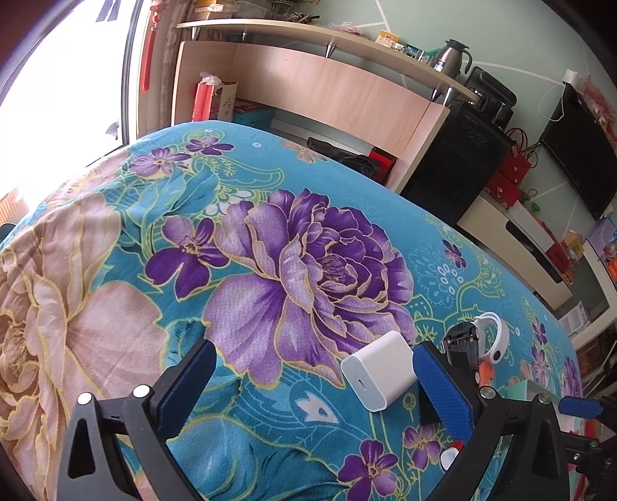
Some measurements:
Q1. Answer this for the image: the spot at pixel (273, 301) closer to the camera than the white charger near (380, 370)? Return JSON.
A1. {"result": false}

Q2. From the camera, how far is the spot at pixel (277, 441)? Measure in centimetres. Return JSON.
A2. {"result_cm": 11.0}

Q3. How far does the camera sit from the spot at pixel (311, 105)? Measure in centimetres. Return JSON.
A3. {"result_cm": 110.4}

Q4. What's the distance to the spot at pixel (343, 250) from the camera position? Measure in centimetres. Return JSON.
A4. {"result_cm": 22.3}

Q5. Which is at less depth: the spot at pixel (365, 427) or the spot at pixel (347, 129)? Return JSON.
A5. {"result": "spot at pixel (365, 427)"}

Q6. What's the depth to the spot at pixel (322, 428)? Measure in centimetres. Return JSON.
A6. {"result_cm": 12.1}

Q7. Please compute the straight-line distance between the white charger near (380, 370) and the spot at pixel (273, 301). Measure in centimetres. Return JSON.
A7. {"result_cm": 8.8}

